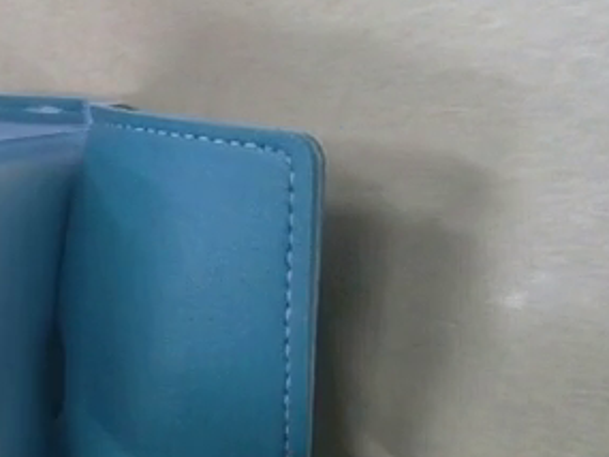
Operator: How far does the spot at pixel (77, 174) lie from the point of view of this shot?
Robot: I'd estimate 15.8 cm.
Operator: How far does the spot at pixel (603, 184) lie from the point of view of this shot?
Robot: I'd estimate 14.0 cm.
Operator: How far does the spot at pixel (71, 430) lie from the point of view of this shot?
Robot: I'd estimate 16.4 cm.
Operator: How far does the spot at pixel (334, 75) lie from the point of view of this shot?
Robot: I'd estimate 16.8 cm.
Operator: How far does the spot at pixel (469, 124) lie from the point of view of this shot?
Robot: I'd estimate 15.2 cm.
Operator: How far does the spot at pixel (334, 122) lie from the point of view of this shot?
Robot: I'd estimate 16.9 cm.
